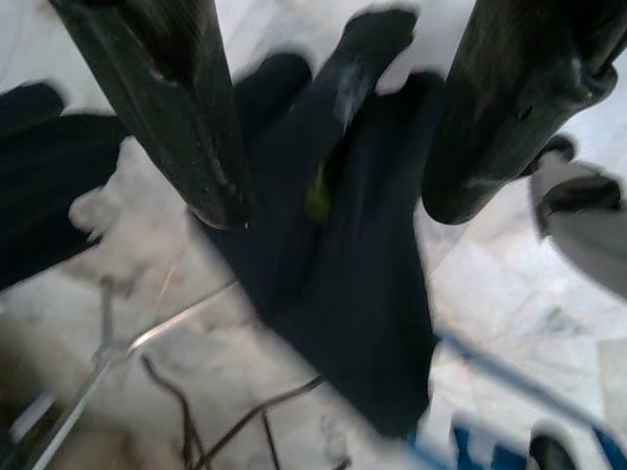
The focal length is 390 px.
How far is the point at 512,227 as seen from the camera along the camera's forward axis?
834 millimetres

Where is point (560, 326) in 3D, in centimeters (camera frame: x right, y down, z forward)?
(59.2, 20.1, 91.1)

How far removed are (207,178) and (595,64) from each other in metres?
0.072

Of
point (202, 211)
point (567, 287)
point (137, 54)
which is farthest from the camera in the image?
point (567, 287)

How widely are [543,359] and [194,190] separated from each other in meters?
1.110

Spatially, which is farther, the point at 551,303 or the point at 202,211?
the point at 551,303

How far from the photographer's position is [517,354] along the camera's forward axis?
38.05 inches

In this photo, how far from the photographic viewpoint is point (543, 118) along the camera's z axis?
66mm

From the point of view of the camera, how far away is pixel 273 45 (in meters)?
0.771

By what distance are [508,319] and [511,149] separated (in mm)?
991

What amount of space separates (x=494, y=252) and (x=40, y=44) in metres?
1.120

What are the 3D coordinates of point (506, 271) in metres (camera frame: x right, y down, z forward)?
(0.446, 0.068, 0.880)

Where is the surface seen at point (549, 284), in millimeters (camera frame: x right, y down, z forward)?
(540, 97, 873)

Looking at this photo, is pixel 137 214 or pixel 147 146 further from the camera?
pixel 137 214

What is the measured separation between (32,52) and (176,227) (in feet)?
1.652

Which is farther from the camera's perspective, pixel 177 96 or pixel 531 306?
pixel 531 306

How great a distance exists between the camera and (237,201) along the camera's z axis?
0.280 feet

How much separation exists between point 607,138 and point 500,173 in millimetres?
857

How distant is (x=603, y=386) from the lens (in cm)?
96.2

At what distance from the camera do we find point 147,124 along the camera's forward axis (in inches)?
2.46

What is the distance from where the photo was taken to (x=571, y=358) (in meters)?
0.943

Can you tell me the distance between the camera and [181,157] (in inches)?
2.68

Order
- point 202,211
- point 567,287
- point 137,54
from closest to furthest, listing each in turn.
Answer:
point 137,54 → point 202,211 → point 567,287
